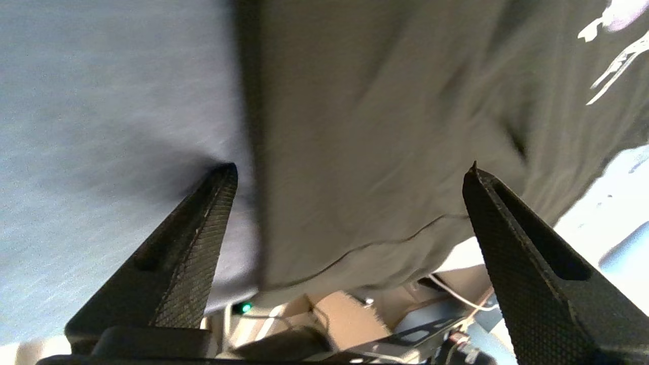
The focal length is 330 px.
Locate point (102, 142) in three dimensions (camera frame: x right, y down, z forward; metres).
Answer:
(-0.056, -0.012, 0.084)

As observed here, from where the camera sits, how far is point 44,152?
7.9 centimetres

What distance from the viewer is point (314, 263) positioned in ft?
0.554

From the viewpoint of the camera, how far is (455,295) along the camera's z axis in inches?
51.01

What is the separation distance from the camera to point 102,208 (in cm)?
9.8

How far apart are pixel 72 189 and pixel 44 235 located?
0.75 inches

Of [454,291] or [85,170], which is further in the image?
[454,291]

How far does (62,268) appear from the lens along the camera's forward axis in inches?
4.20

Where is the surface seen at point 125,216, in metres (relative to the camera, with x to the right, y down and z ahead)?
(-0.062, 0.009, 0.104)

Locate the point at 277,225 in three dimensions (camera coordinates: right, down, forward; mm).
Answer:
(-18, 15, 135)

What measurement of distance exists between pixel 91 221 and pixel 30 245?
0.016 metres

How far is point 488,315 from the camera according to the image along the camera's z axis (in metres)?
1.252

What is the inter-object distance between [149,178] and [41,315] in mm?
71

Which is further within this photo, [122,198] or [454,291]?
[454,291]

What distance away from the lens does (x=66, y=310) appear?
0.397 ft

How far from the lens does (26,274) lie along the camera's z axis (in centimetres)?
10.1

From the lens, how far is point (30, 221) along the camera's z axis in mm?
89

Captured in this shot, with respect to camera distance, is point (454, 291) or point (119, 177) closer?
point (119, 177)

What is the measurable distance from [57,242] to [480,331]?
1.497 m

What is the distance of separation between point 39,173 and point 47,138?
0.036ft

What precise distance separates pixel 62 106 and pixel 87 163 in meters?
0.017
